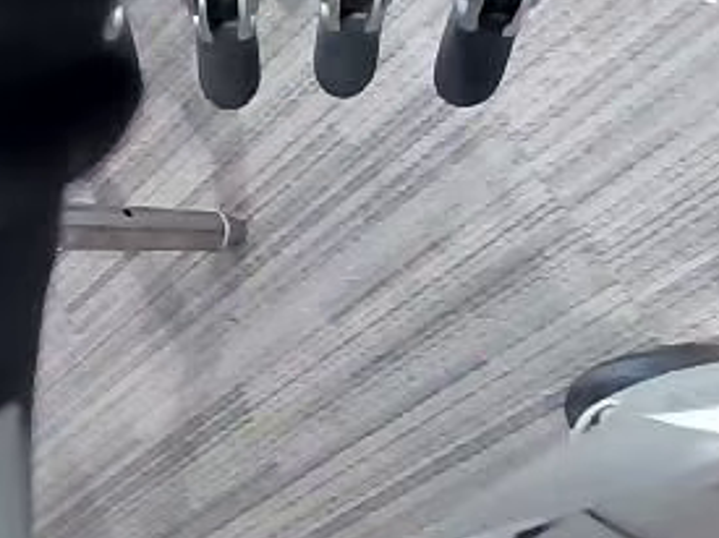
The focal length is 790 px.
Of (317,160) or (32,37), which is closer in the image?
(32,37)

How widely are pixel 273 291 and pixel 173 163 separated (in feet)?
0.534

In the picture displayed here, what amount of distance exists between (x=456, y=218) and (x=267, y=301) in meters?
0.181

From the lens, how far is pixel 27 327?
6.6 cm

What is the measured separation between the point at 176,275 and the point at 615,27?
0.418m

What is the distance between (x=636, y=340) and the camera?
0.588 metres

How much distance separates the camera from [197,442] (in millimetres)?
733

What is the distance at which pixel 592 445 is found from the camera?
279mm

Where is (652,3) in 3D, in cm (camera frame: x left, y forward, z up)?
(-19.5, 58.6, 18.2)

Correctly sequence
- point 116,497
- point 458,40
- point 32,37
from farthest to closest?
point 116,497, point 458,40, point 32,37

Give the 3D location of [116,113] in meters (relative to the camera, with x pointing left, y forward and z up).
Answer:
(0.020, 0.062, 0.013)

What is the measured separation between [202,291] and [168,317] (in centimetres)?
4.7

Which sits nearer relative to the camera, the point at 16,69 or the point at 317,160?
the point at 16,69

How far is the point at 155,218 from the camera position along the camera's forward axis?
2.140ft

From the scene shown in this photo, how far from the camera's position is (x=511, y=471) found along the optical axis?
62.1 cm

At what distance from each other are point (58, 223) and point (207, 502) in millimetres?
711

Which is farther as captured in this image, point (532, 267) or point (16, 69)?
point (532, 267)

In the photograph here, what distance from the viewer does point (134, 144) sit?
2.482 feet

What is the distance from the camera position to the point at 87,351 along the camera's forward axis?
0.783 m

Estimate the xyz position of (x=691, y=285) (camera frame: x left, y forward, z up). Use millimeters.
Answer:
(-215, 577, -11)

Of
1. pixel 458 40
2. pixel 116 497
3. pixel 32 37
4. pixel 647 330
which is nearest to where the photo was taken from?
pixel 32 37

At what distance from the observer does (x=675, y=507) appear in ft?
0.501

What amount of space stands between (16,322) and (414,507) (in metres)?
0.620
